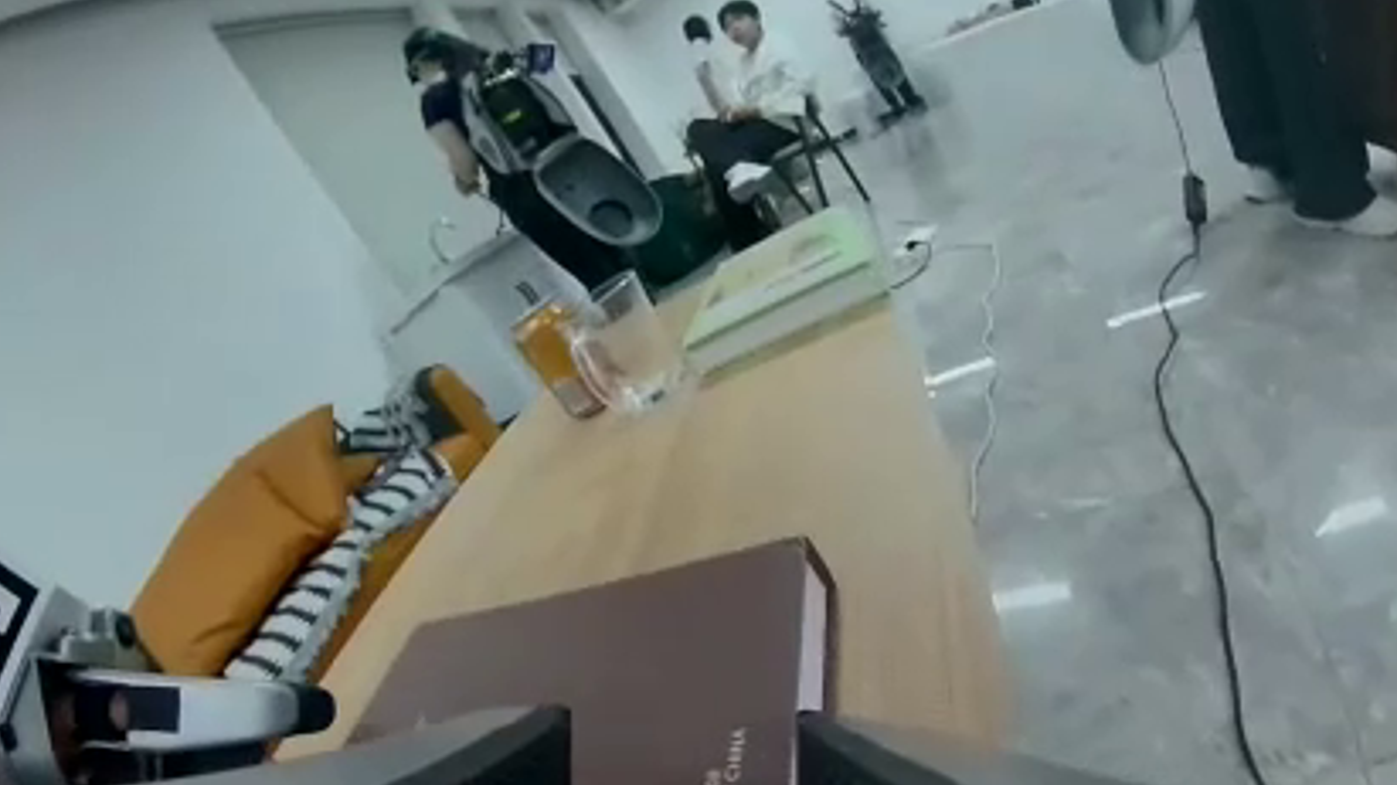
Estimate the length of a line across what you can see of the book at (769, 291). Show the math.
Real span ≈ 17.1 cm
Endpoints: (688, 330), (879, 241)
Span in the image = √((879 − 688)² + (330 − 241)²) = 211 px
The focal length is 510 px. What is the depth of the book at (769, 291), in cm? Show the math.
Distance = focal length × real span / span in the image = 510 × 17.1 / 211 = 41.3 cm
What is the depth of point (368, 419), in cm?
156.8
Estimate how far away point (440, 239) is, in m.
2.25
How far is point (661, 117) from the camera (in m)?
5.00
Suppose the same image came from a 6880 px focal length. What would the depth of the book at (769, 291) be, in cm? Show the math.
Distance = focal length × real span / span in the image = 6880 × 17.1 / 211 = 557.6 cm
